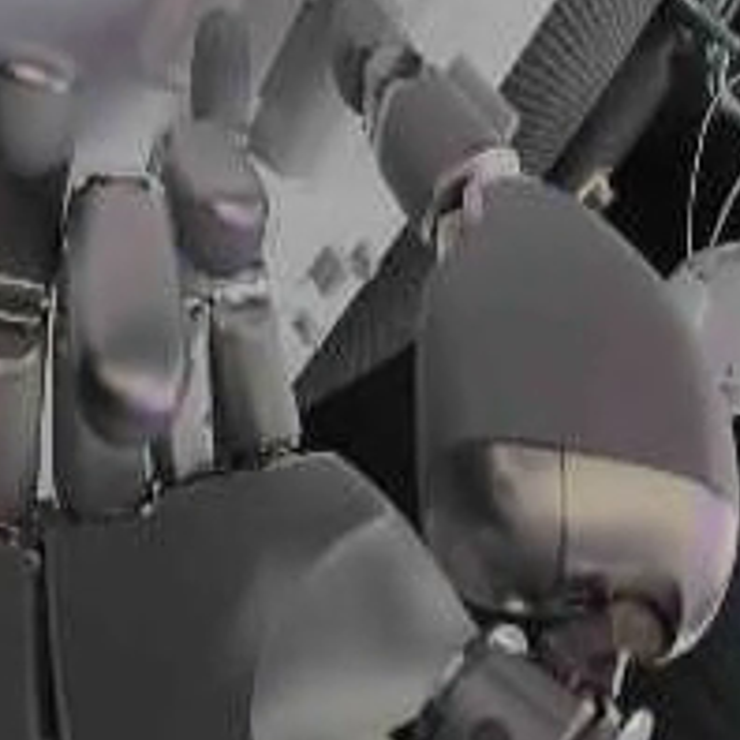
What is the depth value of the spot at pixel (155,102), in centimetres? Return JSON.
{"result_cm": 13.4}
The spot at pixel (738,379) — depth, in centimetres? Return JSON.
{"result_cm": 35.5}
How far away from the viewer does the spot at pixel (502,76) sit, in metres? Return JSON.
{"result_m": 0.313}
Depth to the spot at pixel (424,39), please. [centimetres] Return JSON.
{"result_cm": 20.7}
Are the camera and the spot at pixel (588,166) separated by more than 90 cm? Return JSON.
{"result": true}
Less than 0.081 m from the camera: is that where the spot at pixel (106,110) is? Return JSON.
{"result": false}
